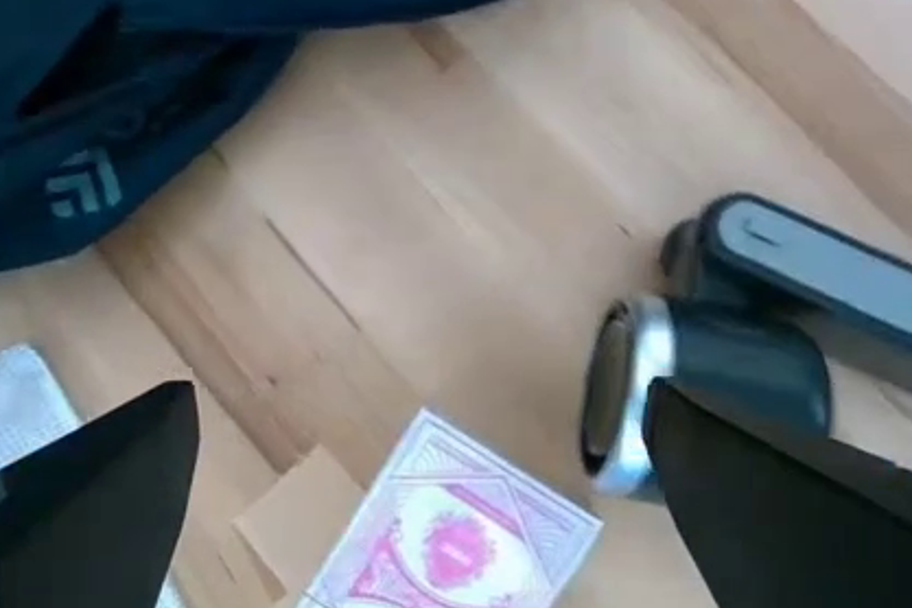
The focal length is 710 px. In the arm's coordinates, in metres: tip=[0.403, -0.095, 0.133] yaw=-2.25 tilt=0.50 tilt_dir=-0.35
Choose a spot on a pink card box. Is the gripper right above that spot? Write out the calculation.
Pink card box: at (431, 565)
Where the gripper would land: (464, 388)
Offset right in the picture ≈ -0.010 m
Offset up in the picture ≈ -0.056 m
Picture right, in the arm's axes = (cos(yaw), sin(yaw)) = (cos(-2.25), sin(-2.25)) = (-0.628, -0.778)
Picture up, in the arm's axes = (-sin(yaw), cos(yaw)) = (0.778, -0.628)
Move = offset right × picture right + offset up × picture up = -0.010 × (-0.628, -0.778) + (-0.056) × (0.778, -0.628) = (-0.037, 0.043) m
New position = tip + move = (0.403, -0.095) + (-0.037, 0.043) = (0.366, -0.052) m
Distance to move = √((-0.037)² + 0.043²) = 0.057 m
Lined up (within 0.02 m)? 0.057 ≥ 0.02, so no
